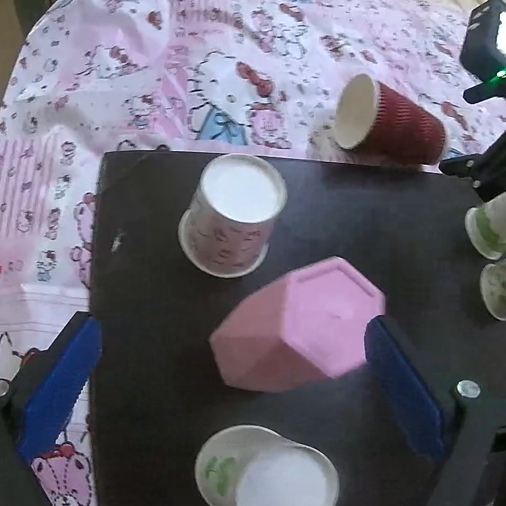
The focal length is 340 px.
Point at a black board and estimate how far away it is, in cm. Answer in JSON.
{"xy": [368, 228], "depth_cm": 30.7}
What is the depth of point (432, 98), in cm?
43.7
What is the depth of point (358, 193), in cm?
32.5
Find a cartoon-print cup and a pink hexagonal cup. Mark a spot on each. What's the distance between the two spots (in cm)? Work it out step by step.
Cartoon-print cup: pixel (230, 222), depth: about 20.1 cm
Pink hexagonal cup: pixel (302, 327), depth: about 12.6 cm
Difference across the image: about 5.0 cm
Depth difference = 20.1 - 12.6 = 7.5 cm
Total distance = sqrt(difference across the image^2 + depth difference^2) = sqrt(5.0^2 + 7.5^2) = 9.0 cm
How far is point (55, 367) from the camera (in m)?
0.08
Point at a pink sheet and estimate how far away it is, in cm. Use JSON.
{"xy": [174, 50], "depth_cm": 37.3}
